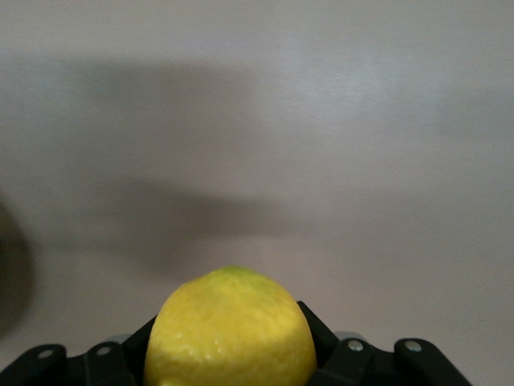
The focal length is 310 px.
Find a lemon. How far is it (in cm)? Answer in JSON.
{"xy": [230, 329], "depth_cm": 9.2}
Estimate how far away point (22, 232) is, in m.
0.242
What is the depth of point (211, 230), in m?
0.247
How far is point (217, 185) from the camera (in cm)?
23.6
